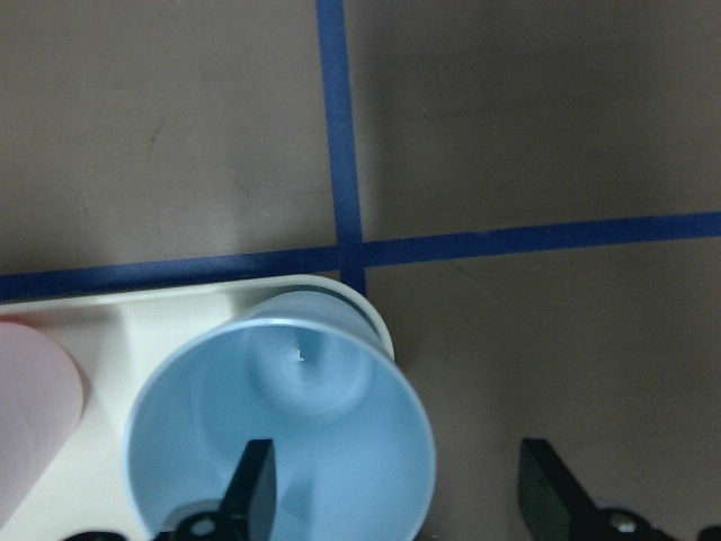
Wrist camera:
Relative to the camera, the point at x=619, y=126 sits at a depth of 198 mm.
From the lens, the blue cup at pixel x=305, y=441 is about 198 mm away.
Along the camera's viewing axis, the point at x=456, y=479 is 223 mm out.
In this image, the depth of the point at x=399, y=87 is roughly 194 mm.
